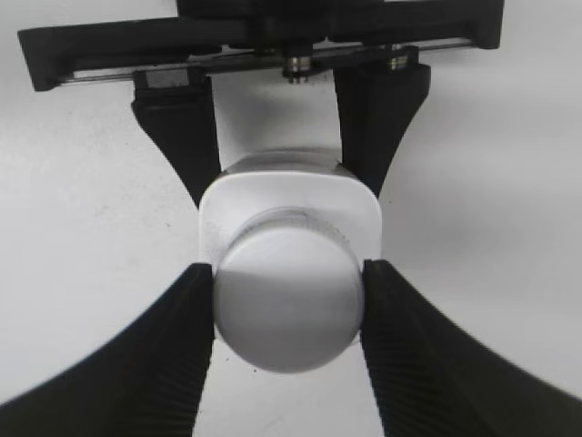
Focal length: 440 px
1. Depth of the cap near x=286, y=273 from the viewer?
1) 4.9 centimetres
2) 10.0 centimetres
2)
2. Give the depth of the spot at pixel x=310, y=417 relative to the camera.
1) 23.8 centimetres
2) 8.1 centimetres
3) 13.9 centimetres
1)
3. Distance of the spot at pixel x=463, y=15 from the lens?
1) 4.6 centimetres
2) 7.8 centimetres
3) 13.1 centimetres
3)
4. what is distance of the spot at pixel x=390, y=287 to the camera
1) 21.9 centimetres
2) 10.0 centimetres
2)
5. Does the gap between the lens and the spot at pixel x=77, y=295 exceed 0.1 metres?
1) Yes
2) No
1)
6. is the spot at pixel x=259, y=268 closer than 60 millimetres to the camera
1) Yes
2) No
2)
